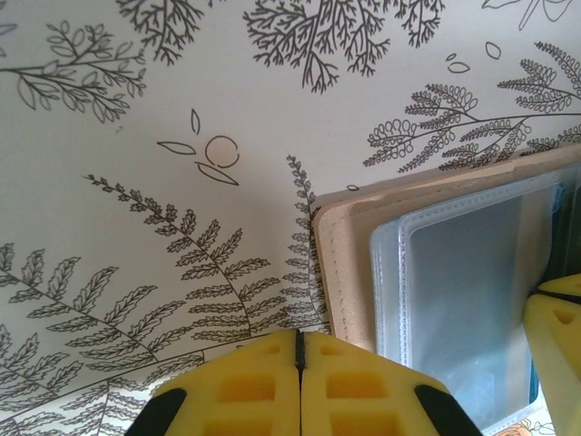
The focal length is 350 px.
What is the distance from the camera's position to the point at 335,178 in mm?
88

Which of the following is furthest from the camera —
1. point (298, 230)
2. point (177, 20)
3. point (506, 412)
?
point (506, 412)

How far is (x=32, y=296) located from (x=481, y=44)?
122 mm

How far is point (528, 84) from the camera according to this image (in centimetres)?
9.4

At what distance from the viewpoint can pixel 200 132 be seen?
7.7 cm

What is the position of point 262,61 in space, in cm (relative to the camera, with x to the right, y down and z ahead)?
(-0.7, -3.4, 7.5)

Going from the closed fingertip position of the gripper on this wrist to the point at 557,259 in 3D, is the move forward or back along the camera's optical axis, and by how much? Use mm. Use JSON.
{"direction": "forward", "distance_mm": 19}

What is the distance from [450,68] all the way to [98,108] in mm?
81

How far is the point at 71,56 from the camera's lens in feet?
0.22

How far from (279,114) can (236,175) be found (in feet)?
0.06

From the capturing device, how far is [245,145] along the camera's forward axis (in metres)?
0.08

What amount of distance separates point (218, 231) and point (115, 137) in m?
0.03

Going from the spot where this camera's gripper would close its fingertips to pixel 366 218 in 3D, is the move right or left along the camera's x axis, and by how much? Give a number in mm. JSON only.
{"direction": "right", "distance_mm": 17}

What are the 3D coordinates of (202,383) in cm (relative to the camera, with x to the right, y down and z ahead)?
(-1.7, 3.0, 6.5)

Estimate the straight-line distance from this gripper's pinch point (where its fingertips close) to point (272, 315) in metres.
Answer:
0.01

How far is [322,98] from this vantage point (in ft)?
0.27

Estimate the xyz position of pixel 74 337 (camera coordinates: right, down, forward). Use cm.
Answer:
(-5.2, 2.9, 8.4)

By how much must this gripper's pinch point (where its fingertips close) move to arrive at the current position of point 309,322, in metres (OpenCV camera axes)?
(0.003, -0.005, 0.006)

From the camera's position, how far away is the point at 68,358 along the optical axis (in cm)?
8.5

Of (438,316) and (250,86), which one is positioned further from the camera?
(438,316)

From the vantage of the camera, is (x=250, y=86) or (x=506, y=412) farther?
(x=506, y=412)

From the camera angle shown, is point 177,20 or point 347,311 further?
point 347,311

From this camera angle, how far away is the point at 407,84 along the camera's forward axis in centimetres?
8.5

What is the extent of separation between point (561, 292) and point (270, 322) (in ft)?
0.28

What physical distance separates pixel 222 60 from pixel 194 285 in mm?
53

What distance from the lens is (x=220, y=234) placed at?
0.09 meters

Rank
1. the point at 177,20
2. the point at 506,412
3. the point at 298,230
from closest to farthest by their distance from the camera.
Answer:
the point at 177,20, the point at 298,230, the point at 506,412
